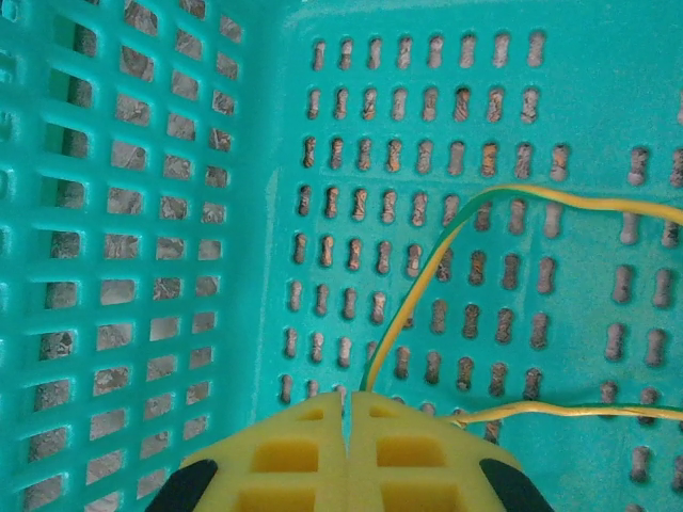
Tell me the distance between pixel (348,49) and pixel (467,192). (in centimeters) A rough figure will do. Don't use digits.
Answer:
Six centimetres
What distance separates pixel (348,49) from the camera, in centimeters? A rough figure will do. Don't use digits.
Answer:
Thirteen centimetres
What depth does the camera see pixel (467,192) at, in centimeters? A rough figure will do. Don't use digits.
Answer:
Twelve centimetres
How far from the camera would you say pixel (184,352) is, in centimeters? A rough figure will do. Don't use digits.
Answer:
Eleven centimetres
